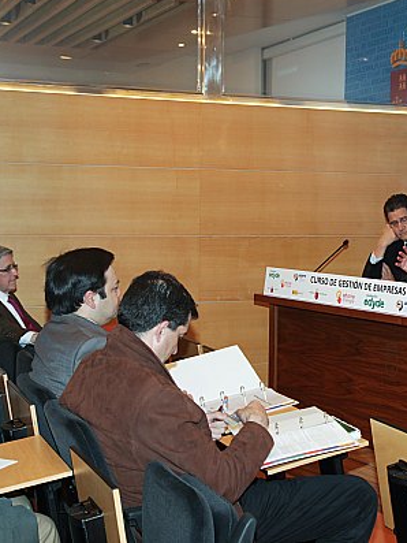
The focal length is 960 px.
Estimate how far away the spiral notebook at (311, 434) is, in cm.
327.5
